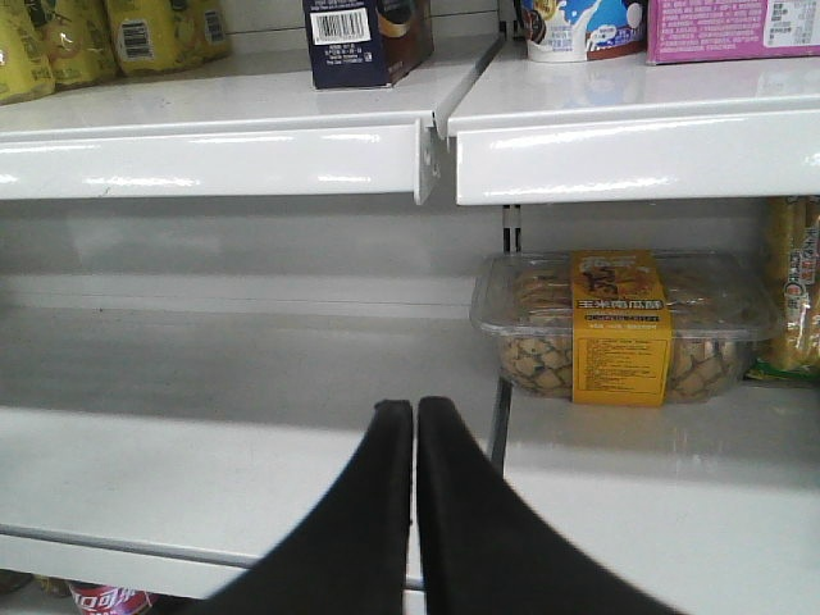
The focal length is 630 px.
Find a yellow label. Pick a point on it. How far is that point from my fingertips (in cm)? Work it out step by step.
Where the fingertips would meet: pixel (417, 442), depth ≈ 12.0 cm
Yellow label: pixel (622, 327), depth ≈ 50.2 cm
Forward = object depth − fingertip depth = 50.2 − 12.0 = 38.2 cm
Right of the fingertips ≈ 16.2 cm
Down from the fingertips ≈ 0.3 cm
Straight-line distance = √(forward² + right² + down²) = √(38.2² + 16.2² + 0.3²) = 41.5 cm
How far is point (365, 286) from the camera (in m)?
0.72
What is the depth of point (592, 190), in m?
0.24
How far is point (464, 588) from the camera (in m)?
0.06
